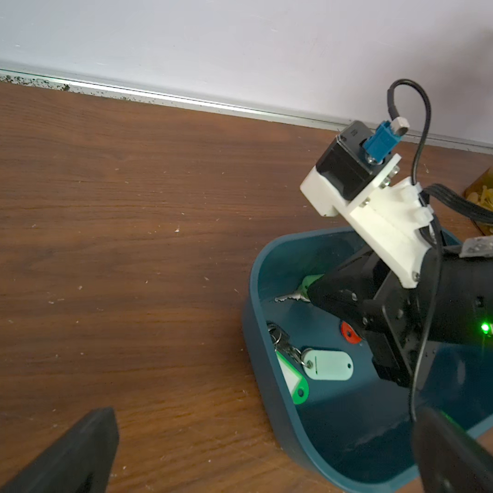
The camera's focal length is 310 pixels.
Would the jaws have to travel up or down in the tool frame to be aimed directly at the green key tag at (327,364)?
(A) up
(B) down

B

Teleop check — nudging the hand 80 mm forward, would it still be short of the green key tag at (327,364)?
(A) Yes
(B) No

A

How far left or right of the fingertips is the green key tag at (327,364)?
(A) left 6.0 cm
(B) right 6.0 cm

B

